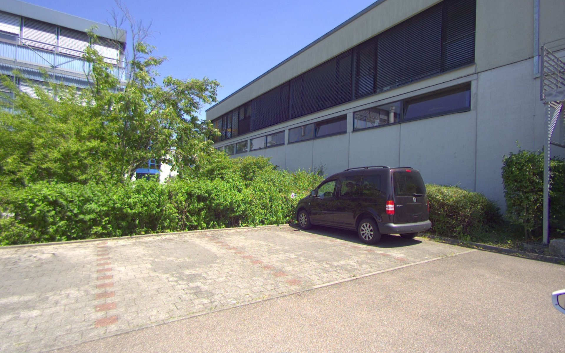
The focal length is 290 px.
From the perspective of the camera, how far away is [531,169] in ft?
21.3

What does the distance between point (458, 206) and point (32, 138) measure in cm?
1054

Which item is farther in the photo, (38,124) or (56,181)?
(38,124)

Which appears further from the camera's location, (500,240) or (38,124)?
(38,124)

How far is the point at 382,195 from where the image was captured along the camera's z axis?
22.4 feet

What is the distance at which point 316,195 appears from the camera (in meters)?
8.91

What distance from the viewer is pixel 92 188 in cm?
725

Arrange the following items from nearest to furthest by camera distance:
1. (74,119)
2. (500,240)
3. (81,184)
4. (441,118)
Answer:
(500,240), (81,184), (74,119), (441,118)

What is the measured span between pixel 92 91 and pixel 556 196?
13.2 metres

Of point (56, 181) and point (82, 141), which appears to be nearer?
point (56, 181)

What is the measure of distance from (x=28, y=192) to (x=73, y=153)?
4.68 feet

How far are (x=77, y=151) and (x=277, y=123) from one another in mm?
13740

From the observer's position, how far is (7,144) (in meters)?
7.27

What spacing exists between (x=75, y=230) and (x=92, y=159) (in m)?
2.84

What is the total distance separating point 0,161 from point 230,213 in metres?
5.73

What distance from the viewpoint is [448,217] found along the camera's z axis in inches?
301

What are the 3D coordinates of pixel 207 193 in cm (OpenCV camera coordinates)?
(-227, 41, 855)

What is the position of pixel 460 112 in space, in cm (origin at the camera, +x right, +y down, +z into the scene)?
(599, -217, 991)

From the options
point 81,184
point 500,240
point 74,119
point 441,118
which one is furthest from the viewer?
point 441,118

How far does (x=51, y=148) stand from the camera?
282 inches

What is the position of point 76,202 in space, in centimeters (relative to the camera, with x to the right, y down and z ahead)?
(-492, 53, 685)

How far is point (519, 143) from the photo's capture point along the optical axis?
27.8ft

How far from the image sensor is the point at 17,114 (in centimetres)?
768
